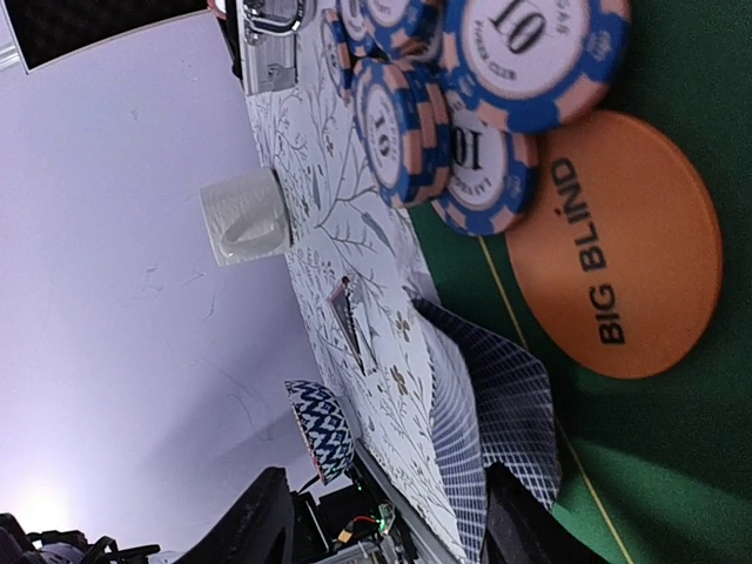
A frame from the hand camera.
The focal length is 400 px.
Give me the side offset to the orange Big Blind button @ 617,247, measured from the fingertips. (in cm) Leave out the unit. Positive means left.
-3.8
